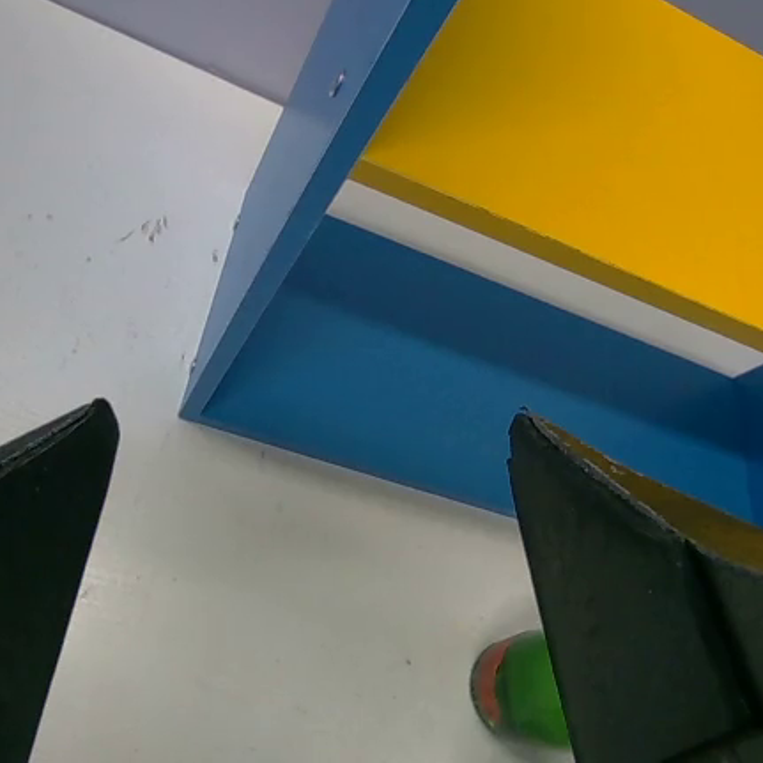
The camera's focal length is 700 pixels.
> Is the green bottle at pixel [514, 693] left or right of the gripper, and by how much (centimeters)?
Right by 11.1 centimeters
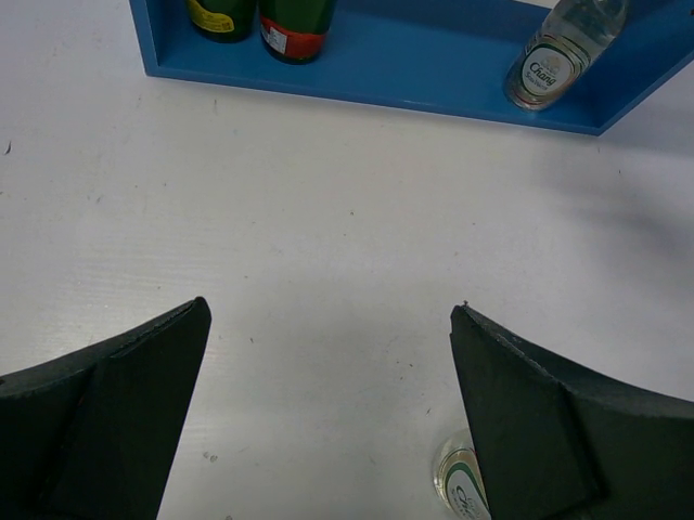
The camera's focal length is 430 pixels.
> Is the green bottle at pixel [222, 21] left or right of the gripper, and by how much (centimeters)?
Left by 10.8 centimeters
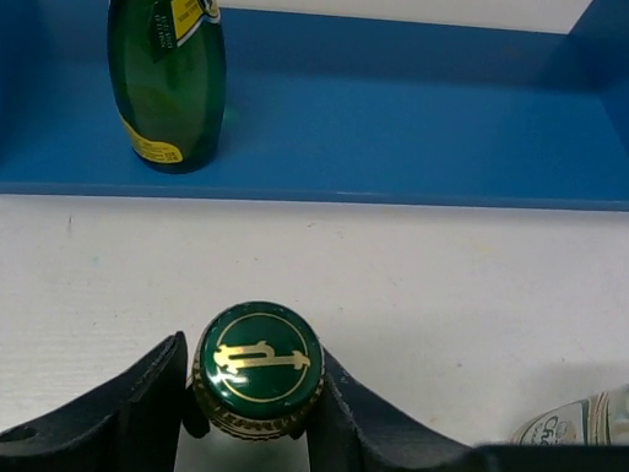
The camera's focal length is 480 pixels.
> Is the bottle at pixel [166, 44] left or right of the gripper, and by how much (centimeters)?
Left by 4.6 centimeters
